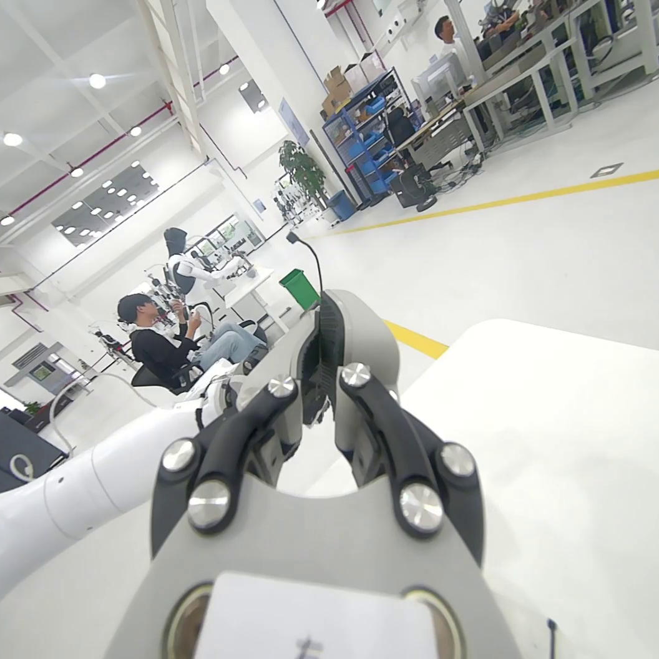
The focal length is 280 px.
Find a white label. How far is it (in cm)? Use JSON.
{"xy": [256, 616], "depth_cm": 4.2}
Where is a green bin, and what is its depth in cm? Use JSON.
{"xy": [295, 282], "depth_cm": 261.4}
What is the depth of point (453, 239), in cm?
230.9
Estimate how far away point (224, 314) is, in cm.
310.8
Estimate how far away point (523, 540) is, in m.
0.268
